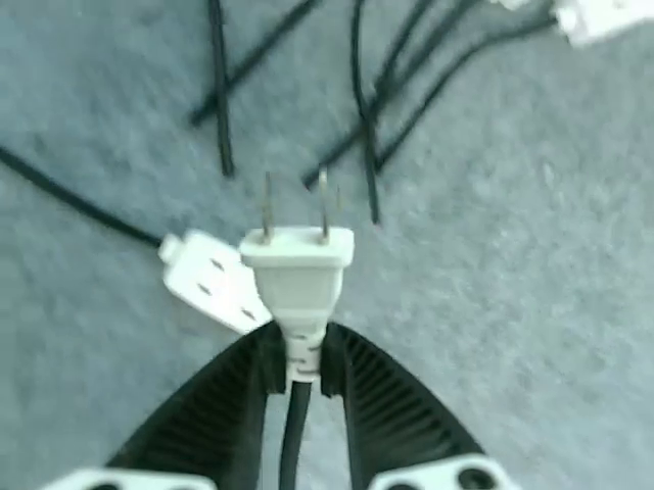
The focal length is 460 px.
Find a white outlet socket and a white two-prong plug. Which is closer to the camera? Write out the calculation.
White outlet socket: at (208, 279), depth ≈ 20.5 cm
White two-prong plug: at (296, 268), depth ≈ 10.9 cm
Depths: 10.9 < 20.5
Closer: white two-prong plug
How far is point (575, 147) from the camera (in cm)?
24.1
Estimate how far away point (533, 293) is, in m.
0.240
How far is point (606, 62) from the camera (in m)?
0.242
